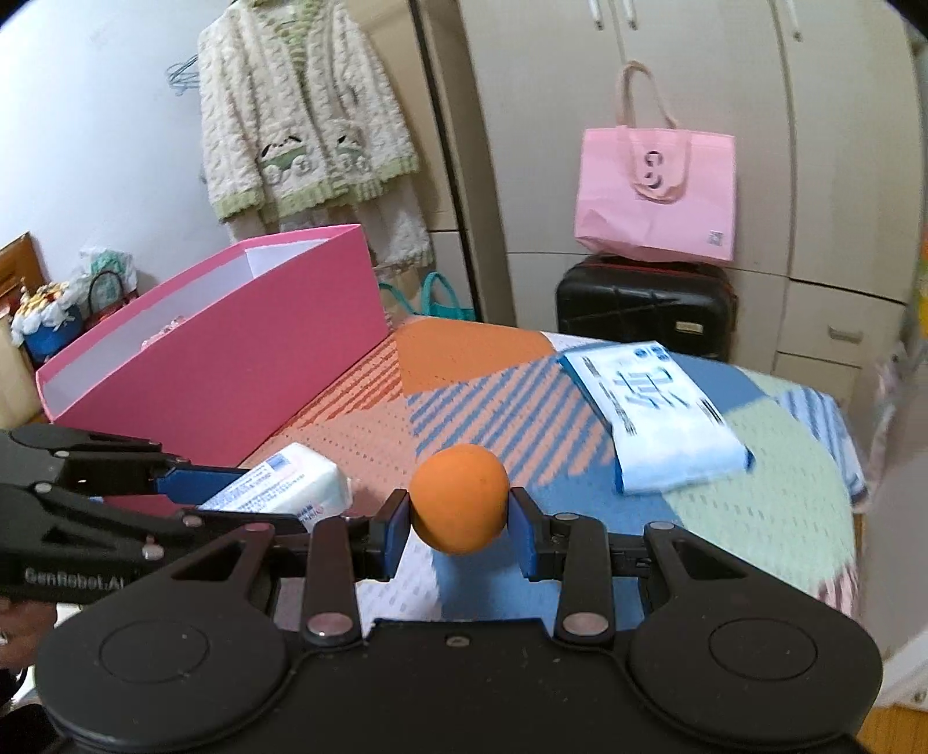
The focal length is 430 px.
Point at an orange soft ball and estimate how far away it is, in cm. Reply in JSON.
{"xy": [459, 493], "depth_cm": 13.2}
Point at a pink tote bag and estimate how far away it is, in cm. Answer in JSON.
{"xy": [655, 195], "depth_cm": 67.2}
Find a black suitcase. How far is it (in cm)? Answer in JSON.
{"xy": [678, 304], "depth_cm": 67.7}
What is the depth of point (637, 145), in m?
0.67
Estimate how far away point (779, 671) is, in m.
0.04
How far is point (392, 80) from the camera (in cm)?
95.4
